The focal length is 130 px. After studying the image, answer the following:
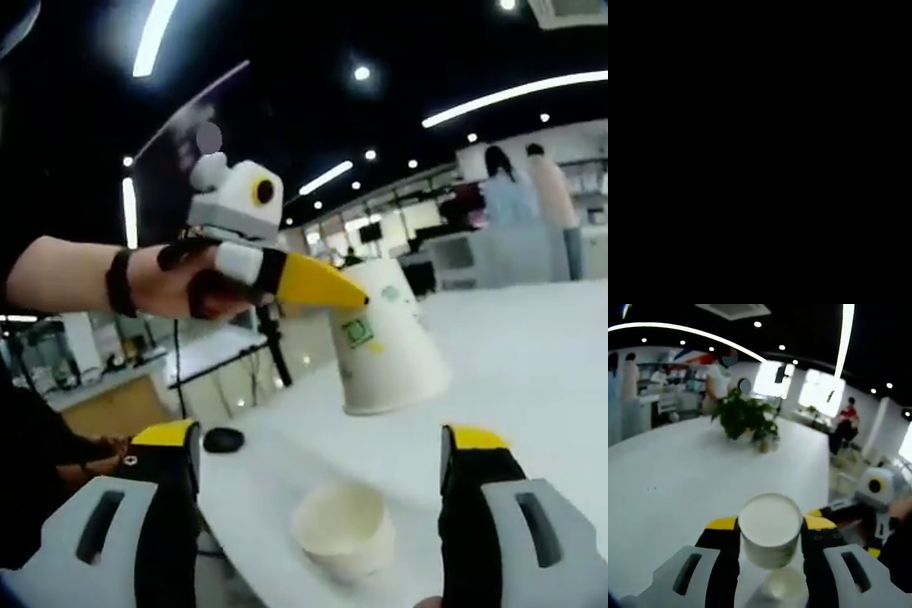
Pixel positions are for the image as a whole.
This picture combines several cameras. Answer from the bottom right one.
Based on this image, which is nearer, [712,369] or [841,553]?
[841,553]

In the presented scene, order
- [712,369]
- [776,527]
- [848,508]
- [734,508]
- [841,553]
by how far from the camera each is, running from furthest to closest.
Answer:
[712,369] > [734,508] > [848,508] > [776,527] > [841,553]

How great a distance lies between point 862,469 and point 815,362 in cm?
392.3

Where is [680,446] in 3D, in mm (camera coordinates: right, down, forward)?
(-446, -53, 655)

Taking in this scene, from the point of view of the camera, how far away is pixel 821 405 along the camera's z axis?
4579 mm

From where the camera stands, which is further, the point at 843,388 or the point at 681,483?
the point at 843,388

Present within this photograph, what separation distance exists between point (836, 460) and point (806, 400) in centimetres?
274.9

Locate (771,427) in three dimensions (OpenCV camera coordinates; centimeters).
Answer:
(7.0, -17.3, 79.8)

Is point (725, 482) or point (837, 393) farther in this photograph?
point (837, 393)

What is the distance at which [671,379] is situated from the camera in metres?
3.45

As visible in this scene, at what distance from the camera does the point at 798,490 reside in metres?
0.56

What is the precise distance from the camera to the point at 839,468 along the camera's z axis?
9.638ft

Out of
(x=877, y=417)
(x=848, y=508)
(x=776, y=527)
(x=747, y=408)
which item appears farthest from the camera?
(x=877, y=417)

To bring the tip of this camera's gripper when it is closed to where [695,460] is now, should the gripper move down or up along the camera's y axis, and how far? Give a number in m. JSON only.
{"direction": "up", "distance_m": 0.036}

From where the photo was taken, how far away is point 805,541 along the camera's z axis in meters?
0.07

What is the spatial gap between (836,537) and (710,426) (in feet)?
3.62

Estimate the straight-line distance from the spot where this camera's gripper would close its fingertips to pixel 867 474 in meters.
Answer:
0.18

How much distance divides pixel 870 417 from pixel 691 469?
5783mm

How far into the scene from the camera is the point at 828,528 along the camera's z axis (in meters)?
0.07

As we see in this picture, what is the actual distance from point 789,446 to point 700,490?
0.74 meters

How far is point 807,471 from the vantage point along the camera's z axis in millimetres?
731

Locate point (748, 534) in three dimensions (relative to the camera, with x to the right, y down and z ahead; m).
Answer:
(-0.009, 0.057, 0.086)

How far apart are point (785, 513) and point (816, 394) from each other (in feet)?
18.05

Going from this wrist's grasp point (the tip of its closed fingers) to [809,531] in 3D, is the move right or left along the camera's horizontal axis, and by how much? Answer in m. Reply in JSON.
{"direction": "right", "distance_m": 0.030}

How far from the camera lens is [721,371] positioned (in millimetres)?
1297

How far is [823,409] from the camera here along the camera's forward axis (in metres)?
4.59

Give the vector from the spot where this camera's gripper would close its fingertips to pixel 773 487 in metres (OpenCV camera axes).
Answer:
(0.053, 0.076, 0.427)
